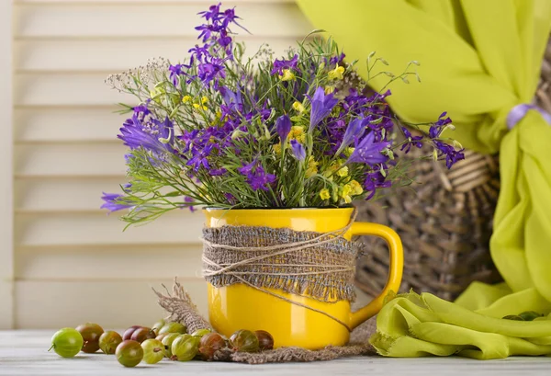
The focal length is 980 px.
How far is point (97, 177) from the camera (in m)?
0.73
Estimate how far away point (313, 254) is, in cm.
55.7
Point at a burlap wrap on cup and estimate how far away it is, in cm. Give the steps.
Pixel: (280, 261)
Edge pixels: (203, 250), (354, 270)
Apparent span = sqrt((354 - 203)^2 + (270 - 250)^2) = 152 px
Actual span ≈ 8.6 cm
Depth = focal length * actual span / apparent span = 980 * 8.6 / 152 = 55.4 cm
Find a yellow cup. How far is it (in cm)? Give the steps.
Pixel: (282, 311)
Edge pixels: (208, 303), (401, 259)
Apparent span = sqrt((401 - 208)^2 + (303 - 259)^2) = 198 px
Actual span ≈ 11.3 cm
Depth = focal length * actual span / apparent span = 980 * 11.3 / 198 = 55.9 cm
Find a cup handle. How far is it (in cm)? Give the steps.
Pixel: (392, 270)
Edge pixels: (375, 314), (386, 226)
Apparent span = sqrt((386 - 375)^2 + (314 - 226)^2) = 89 px
Actual span ≈ 5.3 cm
Depth = focal length * actual span / apparent span = 980 * 5.3 / 89 = 58.4 cm
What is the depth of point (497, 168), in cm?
69.7
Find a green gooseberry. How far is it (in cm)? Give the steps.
Pixel: (67, 342)
Edge pixels: (50, 347), (83, 339)
Apparent span = sqrt((83 - 50)^2 + (347 - 339)^2) = 34 px
Actual span ≈ 1.9 cm
Depth = focal length * actual span / apparent span = 980 * 1.9 / 34 = 54.8 cm
